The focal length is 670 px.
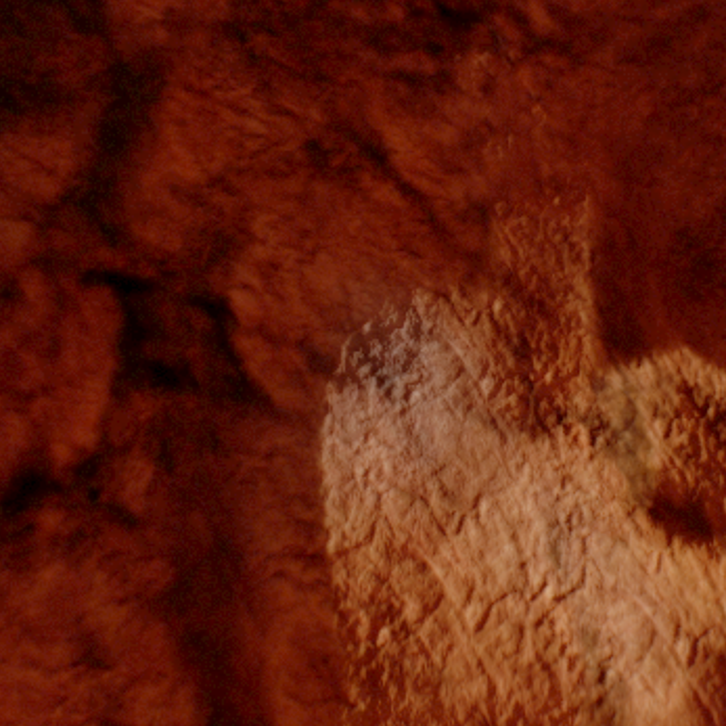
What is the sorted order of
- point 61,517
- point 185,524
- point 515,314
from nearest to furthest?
point 61,517 → point 185,524 → point 515,314

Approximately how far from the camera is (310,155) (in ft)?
10.3

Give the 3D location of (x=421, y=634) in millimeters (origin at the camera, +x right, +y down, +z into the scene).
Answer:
(245, 999, 2756)

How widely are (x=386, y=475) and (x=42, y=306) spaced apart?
1490 millimetres

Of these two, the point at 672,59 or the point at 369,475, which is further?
the point at 672,59

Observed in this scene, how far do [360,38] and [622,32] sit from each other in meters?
1.49

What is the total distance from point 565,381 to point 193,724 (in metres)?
1.95

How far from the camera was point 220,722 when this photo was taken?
2677mm

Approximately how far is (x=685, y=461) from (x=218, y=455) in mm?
2089

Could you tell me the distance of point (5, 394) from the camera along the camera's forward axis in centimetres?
260

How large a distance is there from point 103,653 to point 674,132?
3.50 metres

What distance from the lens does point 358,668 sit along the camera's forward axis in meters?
2.73

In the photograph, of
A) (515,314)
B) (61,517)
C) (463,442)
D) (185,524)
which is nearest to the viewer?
(61,517)

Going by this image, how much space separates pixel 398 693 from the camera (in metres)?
2.71

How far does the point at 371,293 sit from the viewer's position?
3074mm

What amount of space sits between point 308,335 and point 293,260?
1.15 feet

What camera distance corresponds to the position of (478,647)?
2.75 meters

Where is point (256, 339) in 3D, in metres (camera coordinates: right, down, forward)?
(-0.44, -0.12, 2.95)

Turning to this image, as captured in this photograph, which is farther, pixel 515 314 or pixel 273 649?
pixel 515 314

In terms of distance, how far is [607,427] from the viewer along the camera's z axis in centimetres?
311

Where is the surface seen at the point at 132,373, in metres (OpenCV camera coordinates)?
(-0.87, 0.01, 2.78)

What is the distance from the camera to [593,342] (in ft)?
10.6
